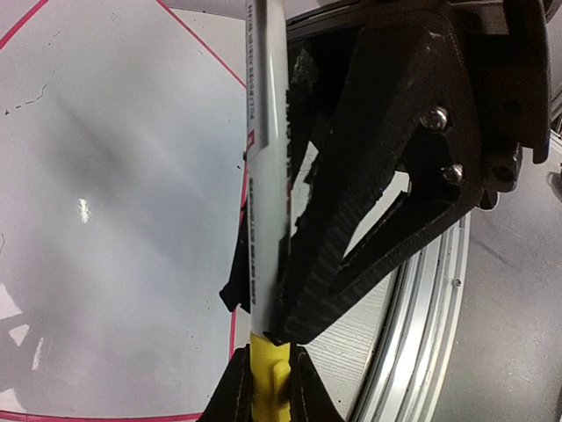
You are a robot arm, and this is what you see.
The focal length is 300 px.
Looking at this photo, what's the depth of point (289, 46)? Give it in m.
0.084 m or so.
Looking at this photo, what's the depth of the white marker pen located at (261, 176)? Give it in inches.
2.5 in, roughly.
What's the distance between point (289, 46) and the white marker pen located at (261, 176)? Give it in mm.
48 mm or so.
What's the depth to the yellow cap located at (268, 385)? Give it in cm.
7.0 cm from the camera.
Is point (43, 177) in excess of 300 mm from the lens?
no
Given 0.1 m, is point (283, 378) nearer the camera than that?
yes
